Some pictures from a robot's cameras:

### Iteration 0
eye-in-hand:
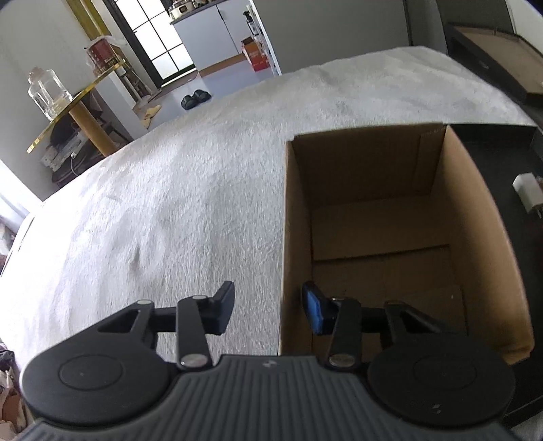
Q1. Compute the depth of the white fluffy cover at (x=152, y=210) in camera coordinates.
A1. ~37.9 cm

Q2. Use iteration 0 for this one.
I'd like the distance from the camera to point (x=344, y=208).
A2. ~24.7 cm

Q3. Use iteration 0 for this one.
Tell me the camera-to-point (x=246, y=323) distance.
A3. ~22.0 cm


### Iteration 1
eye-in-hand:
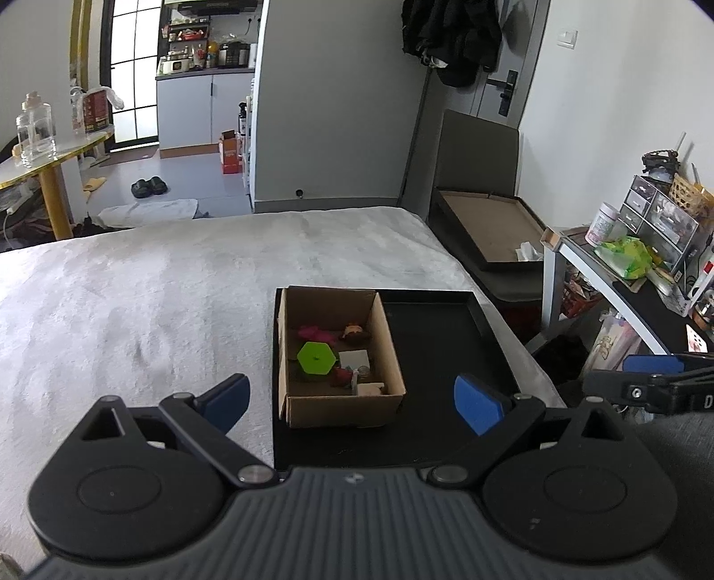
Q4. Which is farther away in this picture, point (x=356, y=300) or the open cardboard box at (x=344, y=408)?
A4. point (x=356, y=300)

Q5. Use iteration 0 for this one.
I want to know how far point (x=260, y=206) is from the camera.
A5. ~30.1 cm

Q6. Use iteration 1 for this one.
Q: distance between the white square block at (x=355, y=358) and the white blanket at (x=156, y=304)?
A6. ~37.9 cm

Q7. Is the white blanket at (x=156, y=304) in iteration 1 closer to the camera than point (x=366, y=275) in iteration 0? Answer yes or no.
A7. no

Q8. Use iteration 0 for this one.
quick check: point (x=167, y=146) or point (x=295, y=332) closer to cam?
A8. point (x=295, y=332)

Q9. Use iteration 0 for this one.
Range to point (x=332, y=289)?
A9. ~20.6 cm

